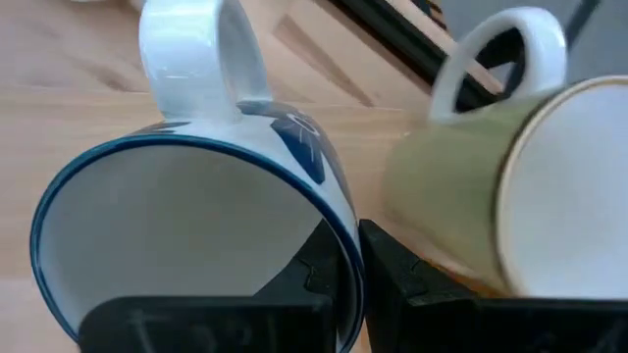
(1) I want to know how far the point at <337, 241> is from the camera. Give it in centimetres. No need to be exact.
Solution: I'd say 9 cm.
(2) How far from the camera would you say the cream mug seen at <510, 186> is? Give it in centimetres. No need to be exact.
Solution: Its depth is about 10 cm.
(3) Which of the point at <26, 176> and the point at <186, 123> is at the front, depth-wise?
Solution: The point at <186, 123> is nearer the lens.
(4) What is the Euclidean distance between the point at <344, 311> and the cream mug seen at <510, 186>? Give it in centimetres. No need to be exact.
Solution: roughly 7 cm
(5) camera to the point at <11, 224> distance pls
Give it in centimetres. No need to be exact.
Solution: The camera is 17 cm from the point at <11, 224>.
